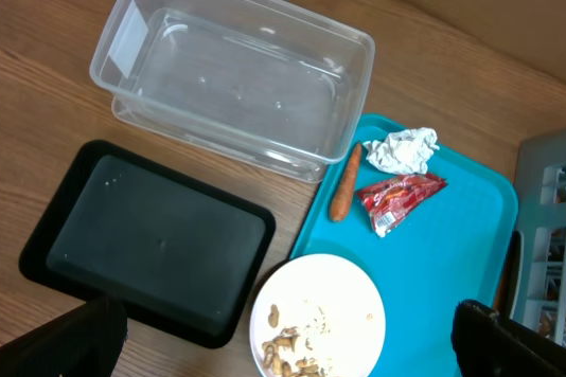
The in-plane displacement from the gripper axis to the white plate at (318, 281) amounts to 38mm right and 245mm down.
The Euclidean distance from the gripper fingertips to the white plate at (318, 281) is 388mm.
